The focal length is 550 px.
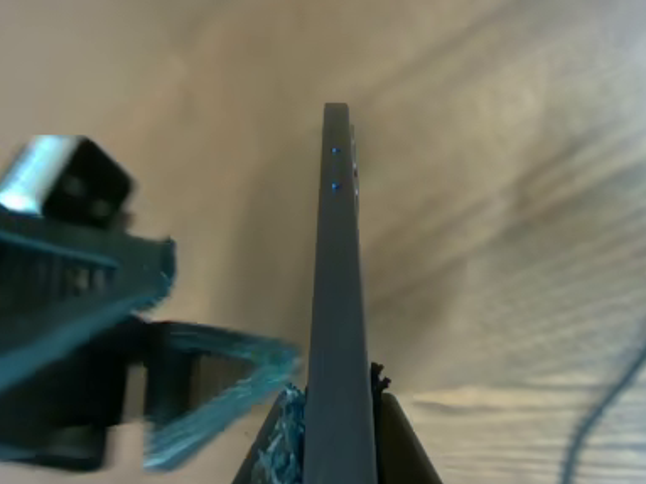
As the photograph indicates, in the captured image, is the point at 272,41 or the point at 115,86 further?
the point at 115,86

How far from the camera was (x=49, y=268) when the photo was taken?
0.543 feet

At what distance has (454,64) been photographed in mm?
334

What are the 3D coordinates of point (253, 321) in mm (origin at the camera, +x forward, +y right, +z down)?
(493, -60, 70)

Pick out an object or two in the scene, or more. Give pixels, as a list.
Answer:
- phone (338, 290)

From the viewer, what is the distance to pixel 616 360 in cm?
27.5

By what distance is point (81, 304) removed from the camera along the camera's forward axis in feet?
0.506

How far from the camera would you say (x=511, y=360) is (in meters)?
0.317

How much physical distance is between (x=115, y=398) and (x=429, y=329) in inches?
7.63

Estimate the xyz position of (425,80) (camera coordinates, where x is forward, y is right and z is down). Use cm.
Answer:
(35.0, 6.7, -10.6)

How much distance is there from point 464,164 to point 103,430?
0.788ft

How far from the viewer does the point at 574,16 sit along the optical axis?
0.280 metres

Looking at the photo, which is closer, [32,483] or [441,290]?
[441,290]

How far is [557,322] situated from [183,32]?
449mm

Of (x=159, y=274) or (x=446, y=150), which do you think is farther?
(x=446, y=150)

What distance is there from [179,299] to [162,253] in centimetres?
43.9

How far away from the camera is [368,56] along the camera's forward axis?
0.383m

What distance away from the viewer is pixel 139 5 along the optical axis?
1.639ft
